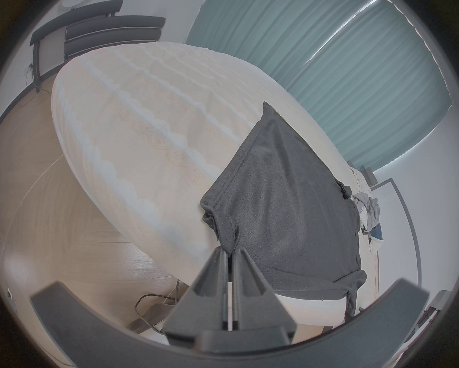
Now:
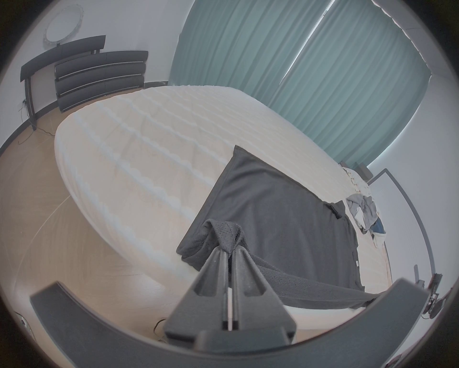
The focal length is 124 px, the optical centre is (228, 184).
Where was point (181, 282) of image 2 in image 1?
[172, 254]
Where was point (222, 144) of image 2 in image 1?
[241, 101]
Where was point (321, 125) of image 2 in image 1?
[335, 120]
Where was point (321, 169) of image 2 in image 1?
[333, 159]
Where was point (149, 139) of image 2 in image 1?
[158, 77]
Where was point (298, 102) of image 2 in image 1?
[316, 91]
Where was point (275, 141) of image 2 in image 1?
[293, 118]
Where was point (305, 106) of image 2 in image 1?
[323, 96]
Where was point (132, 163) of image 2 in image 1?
[133, 95]
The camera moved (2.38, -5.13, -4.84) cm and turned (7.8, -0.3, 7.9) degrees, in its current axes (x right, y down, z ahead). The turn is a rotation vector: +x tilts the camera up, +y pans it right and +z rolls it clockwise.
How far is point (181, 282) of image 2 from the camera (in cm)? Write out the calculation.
In image 1: (172, 254)
Lens distortion: too large to triangulate
Depth: about 13.3 cm
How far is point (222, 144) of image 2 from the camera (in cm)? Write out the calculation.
In image 1: (241, 101)
Lens distortion: too large to triangulate
Depth: about 33.3 cm
